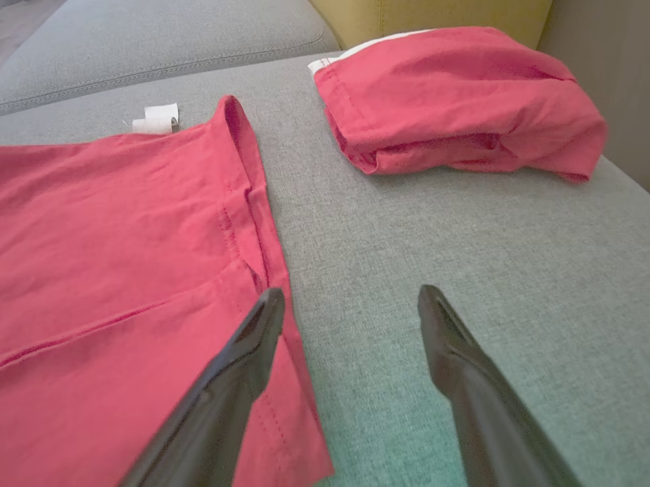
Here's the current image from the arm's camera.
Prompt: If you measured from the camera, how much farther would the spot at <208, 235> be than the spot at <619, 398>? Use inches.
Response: 2.3

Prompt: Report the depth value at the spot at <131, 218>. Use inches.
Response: 7.6

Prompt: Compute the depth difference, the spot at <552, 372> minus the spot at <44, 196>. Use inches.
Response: -3.0

